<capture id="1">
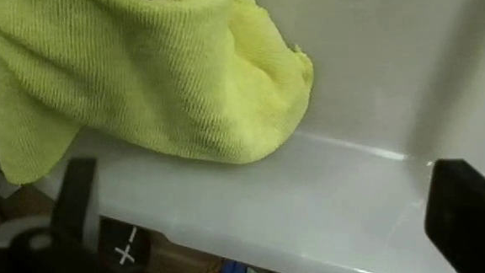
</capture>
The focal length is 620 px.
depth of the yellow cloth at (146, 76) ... 0.284 m
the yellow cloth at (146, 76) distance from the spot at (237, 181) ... 0.118 m
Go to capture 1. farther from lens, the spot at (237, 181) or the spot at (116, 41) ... The spot at (237, 181)
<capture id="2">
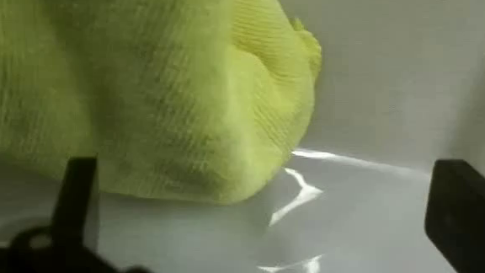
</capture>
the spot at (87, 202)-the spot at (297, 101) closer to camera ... The spot at (87, 202)
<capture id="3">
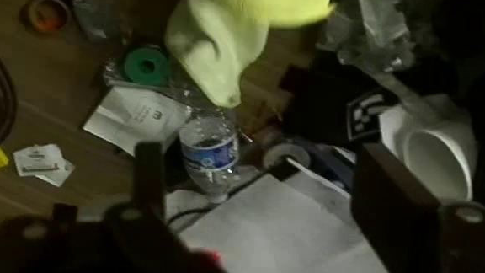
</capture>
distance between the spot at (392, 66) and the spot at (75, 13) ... 0.333 m
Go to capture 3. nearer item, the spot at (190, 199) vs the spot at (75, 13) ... The spot at (75, 13)
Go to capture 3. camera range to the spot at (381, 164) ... 0.158 m
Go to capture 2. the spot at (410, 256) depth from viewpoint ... 0.273 m
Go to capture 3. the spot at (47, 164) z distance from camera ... 0.768 m
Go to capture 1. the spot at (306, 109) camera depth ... 0.407 m
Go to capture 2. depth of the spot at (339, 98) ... 0.274 m
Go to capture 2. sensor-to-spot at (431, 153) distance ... 0.289 m
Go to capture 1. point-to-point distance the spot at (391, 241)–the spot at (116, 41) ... 0.199 m
